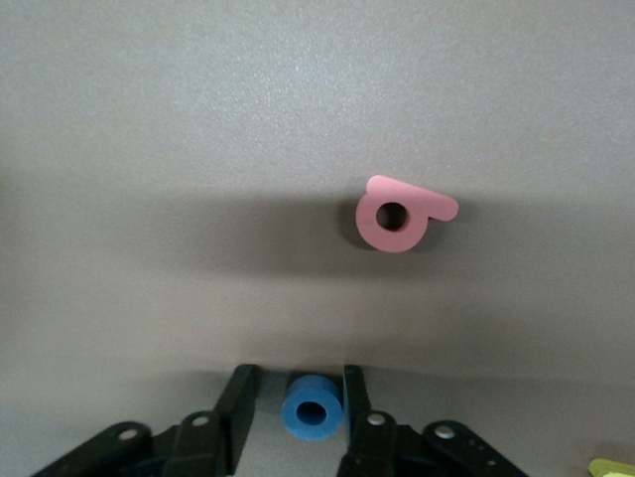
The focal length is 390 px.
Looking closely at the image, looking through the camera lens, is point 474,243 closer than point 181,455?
No

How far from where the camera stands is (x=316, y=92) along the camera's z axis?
0.131 meters

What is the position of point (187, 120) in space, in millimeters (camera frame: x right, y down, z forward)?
(-47, -43, 134)

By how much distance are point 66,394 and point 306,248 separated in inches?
4.68

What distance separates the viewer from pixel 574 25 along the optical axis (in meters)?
0.124

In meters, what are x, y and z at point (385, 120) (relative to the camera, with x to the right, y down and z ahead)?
(0.022, -0.042, 0.132)

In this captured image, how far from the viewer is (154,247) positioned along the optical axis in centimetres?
14.5

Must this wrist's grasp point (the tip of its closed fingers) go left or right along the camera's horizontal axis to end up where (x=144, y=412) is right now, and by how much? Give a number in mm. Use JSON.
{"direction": "left", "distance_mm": 64}

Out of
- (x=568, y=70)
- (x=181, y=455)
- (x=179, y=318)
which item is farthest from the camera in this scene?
(x=179, y=318)

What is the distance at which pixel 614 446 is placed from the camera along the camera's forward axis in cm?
15.7

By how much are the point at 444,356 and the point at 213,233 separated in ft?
0.331

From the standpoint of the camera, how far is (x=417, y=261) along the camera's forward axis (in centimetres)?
14.3

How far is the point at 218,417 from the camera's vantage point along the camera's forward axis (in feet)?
0.397

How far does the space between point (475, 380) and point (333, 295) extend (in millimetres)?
67

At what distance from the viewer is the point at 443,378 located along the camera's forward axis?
0.501 ft

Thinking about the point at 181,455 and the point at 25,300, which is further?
the point at 25,300

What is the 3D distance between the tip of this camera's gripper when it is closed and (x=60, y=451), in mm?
107

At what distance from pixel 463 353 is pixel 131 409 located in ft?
0.455

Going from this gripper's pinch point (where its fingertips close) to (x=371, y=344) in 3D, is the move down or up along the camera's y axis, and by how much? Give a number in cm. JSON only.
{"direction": "up", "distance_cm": 2.3}

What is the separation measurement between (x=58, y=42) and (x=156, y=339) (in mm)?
112

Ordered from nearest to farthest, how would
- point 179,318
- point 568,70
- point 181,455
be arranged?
1. point 181,455
2. point 568,70
3. point 179,318

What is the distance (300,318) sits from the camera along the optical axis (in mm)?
149

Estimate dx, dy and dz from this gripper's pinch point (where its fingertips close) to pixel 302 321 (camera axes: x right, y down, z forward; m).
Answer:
(0.003, -0.032, -0.015)

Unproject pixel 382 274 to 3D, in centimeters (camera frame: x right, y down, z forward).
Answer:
(2.3, 1.2, 14.4)

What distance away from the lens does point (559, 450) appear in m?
0.158

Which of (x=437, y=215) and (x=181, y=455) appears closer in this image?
(x=181, y=455)

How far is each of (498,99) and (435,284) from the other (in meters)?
0.068
